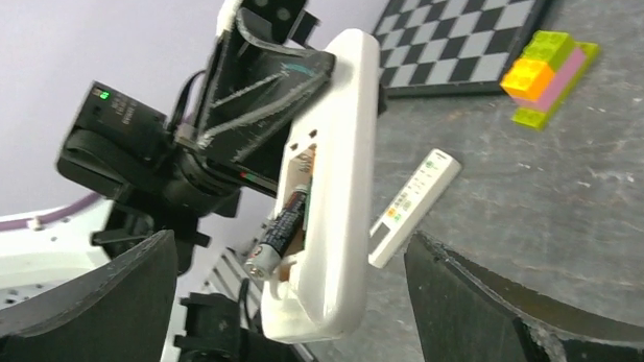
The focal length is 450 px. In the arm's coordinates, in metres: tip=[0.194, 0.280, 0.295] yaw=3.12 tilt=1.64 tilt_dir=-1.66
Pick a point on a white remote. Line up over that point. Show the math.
White remote: at (437, 170)
Spot straight below the gripper: (310, 249)
Error right in the image ≈ -0.059 m (measured in the arm's xy plane; from this camera angle, the point appears right of the landing spot)
Error up in the image ≈ 0.268 m
Image right, in the arm's axes = (cos(yaw), sin(yaw)) = (cos(3.12), sin(3.12)) = (-1.000, 0.022)
Image up, in the arm's axes = (-sin(yaw), cos(yaw)) = (-0.022, -1.000)
Move = error right × image right + error up × image up = -0.059 × (-1.000, 0.022) + 0.268 × (-0.022, -1.000) = (0.053, -0.269) m
Goal = tip + move = (0.194, 0.280) + (0.053, -0.269) = (0.247, 0.011) m
Length of the move = √(0.053² + (-0.269)²) = 0.274 m
Lined up already (within 0.02 m)? 0.274 ≥ 0.02, so no
